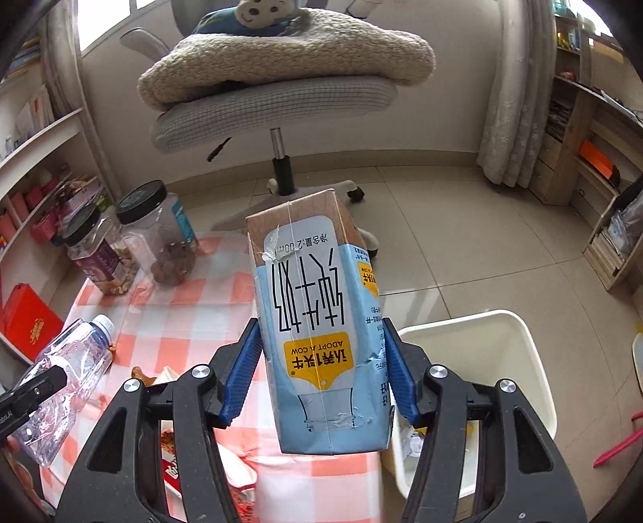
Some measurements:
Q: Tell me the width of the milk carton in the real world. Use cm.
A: Roughly 5.1 cm.
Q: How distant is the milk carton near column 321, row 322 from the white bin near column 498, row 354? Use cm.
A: About 36.6 cm.
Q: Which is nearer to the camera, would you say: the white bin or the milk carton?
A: The milk carton, by the look of it.
